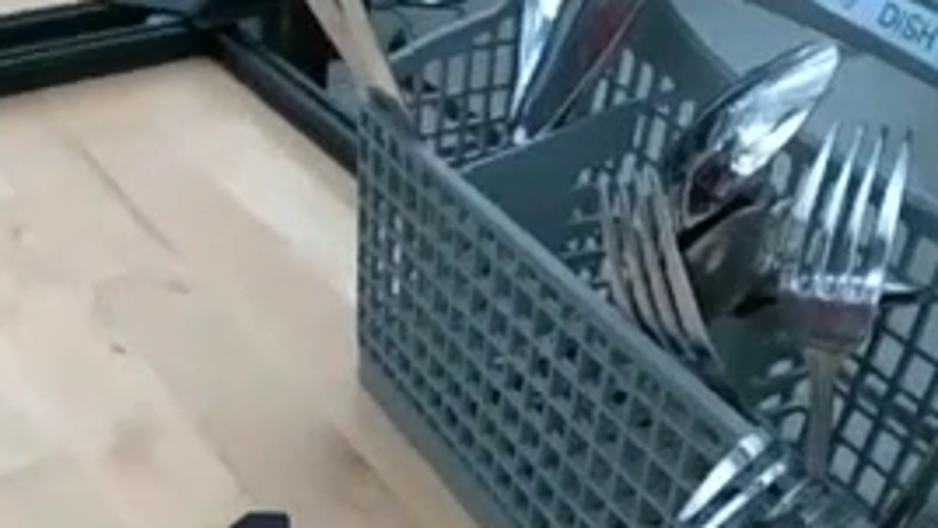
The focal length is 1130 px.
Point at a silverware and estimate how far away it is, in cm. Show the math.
Location: (845, 225)
Edges: (783, 285), (878, 309)
Span in the image = √((878 − 783)² + (309 − 285)²) = 98 px
Physical span ≈ 2.6 cm
Depth = focal length × physical span / span in the image = 1130 × 2.6 / 98 = 30.0 cm
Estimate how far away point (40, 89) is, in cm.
68.0
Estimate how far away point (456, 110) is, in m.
0.426
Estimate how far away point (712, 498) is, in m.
0.267
